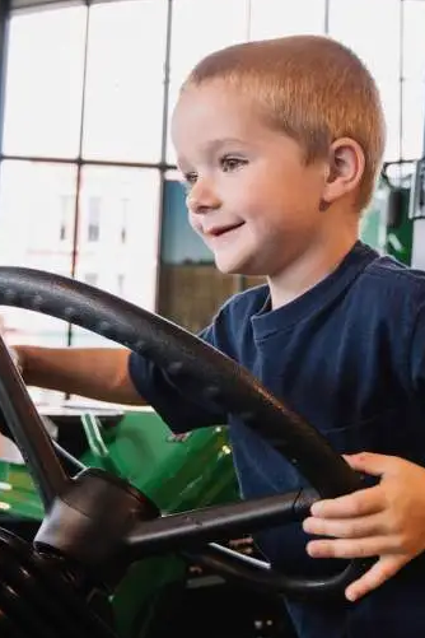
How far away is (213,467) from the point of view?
1573 mm

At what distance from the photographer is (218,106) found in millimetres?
858

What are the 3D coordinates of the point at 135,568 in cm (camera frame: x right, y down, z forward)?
(-12, 40, 146)

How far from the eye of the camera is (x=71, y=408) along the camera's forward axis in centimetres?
229

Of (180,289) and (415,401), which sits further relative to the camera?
(180,289)

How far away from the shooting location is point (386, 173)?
7.63 feet

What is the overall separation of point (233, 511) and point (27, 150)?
6309mm

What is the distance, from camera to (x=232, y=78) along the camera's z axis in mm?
868

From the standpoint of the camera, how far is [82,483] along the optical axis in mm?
752

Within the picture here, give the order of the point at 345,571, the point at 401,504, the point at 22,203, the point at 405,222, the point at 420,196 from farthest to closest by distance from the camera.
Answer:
1. the point at 22,203
2. the point at 405,222
3. the point at 420,196
4. the point at 345,571
5. the point at 401,504

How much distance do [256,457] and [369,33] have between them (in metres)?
7.08

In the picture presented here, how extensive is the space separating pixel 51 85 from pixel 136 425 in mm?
5601

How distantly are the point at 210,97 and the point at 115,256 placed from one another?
19.6 ft

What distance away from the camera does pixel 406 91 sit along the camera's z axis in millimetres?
7182

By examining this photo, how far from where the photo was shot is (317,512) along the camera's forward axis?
2.09 feet

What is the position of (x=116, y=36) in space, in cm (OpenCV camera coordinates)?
(-75, -219, 705)

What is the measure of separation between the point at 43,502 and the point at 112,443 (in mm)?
930

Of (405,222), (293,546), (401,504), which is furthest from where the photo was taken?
(405,222)

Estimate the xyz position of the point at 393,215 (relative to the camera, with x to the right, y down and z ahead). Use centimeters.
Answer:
(41, -23, 205)

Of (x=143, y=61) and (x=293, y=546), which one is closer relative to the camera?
(x=293, y=546)

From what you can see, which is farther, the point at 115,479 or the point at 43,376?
the point at 43,376

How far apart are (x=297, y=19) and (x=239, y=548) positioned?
6.44 metres

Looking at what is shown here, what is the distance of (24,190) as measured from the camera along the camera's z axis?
22.2 ft
